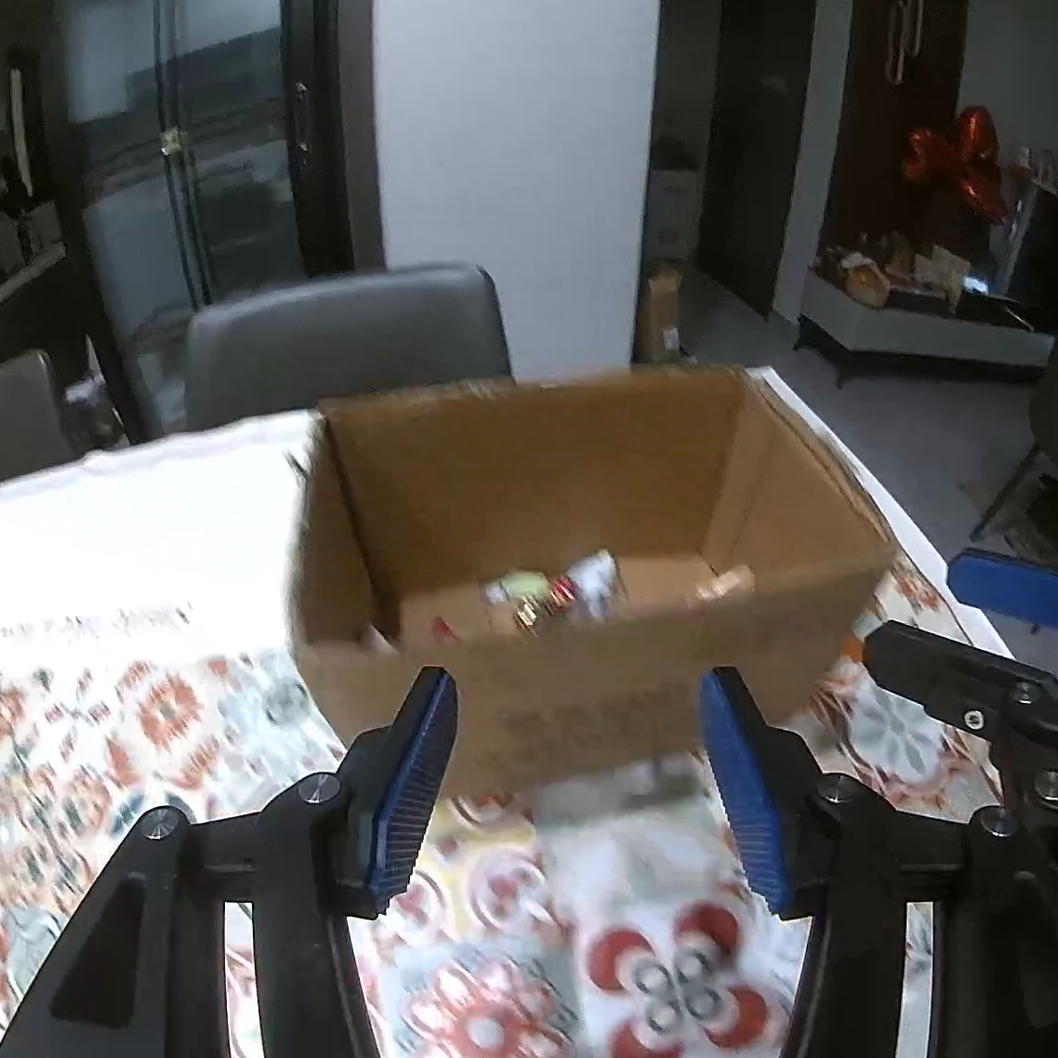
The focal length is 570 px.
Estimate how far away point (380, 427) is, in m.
0.27
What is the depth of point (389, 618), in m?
0.34
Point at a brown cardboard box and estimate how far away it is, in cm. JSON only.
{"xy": [680, 470], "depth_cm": 33.9}
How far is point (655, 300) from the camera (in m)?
1.37
